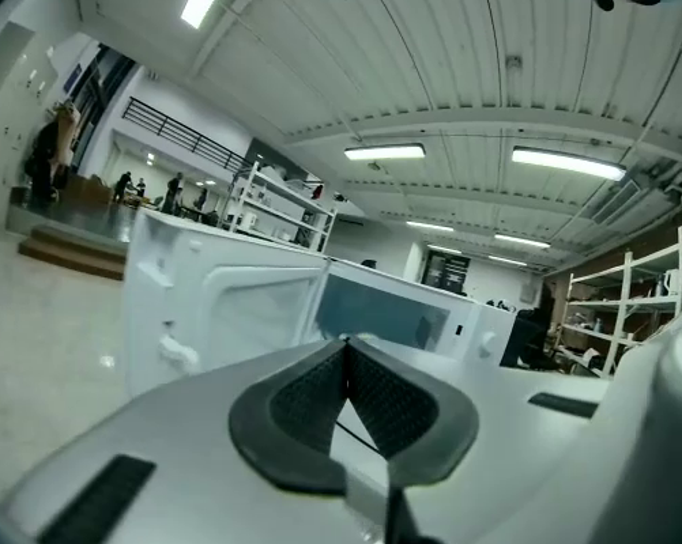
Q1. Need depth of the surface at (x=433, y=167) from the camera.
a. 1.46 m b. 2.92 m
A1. b.

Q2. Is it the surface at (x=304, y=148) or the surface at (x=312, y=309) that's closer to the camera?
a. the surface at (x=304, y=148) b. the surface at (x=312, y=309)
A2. b.

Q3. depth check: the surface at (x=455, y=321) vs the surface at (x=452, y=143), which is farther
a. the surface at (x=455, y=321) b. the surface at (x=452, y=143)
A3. b.

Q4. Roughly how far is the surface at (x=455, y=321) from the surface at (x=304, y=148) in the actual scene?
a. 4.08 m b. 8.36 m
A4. a.

